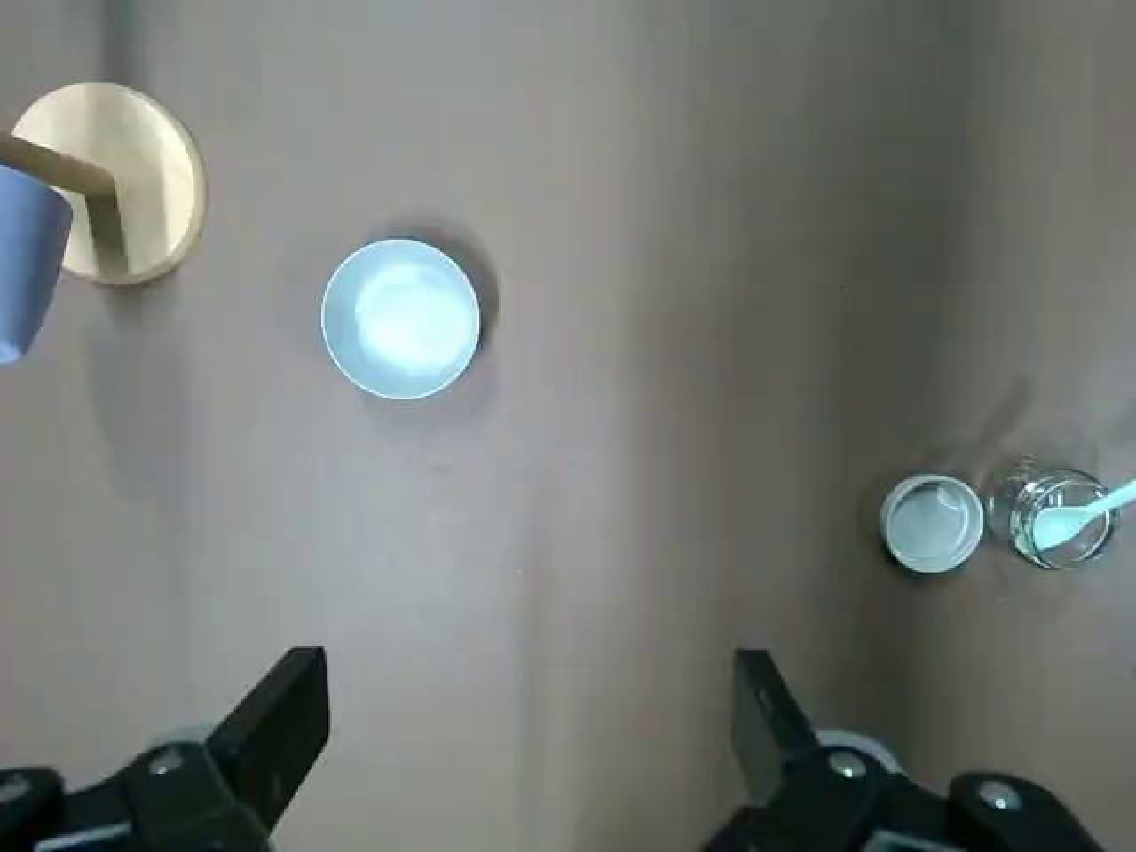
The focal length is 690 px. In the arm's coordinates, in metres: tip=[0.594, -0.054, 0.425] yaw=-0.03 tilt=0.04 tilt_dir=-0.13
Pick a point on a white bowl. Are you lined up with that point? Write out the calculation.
White bowl: at (400, 302)
Spot straight below the gripper: (549, 430)
Error right in the picture ≈ -0.119 m
Error up in the picture ≈ 0.104 m
Picture right, in the arm's axes = (cos(yaw), sin(yaw)) = (cos(-0.03), sin(-0.03)) = (1.000, -0.030)
Picture up, in the arm's axes = (-sin(yaw), cos(yaw)) = (0.030, 1.000)
Move = error right * picture right + error up * picture up = -0.119 * (1.000, -0.030) + 0.104 * (0.030, 1.000) = (-0.116, 0.108) m
Target = tip + move = (0.594, -0.054) + (-0.116, 0.108) = (0.478, 0.054) m
Distance to move = sqrt((-0.116)^2 + 0.108^2) = 0.158 m
Lined up (within 0.02 m)? 0.158 >= 0.02, so no
